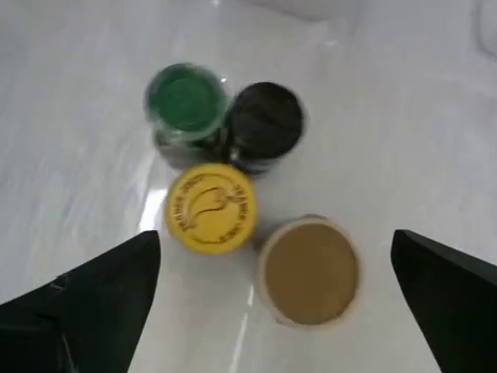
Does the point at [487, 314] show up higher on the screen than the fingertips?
no

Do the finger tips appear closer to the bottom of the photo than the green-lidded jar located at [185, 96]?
yes

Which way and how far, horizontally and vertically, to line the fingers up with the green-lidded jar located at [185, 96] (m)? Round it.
left by 0.05 m; up by 0.04 m

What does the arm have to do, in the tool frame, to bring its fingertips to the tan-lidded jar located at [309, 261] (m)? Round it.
right by 0.02 m; down by 0.04 m; forward by 0.06 m

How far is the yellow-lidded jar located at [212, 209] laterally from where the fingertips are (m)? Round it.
left by 0.03 m

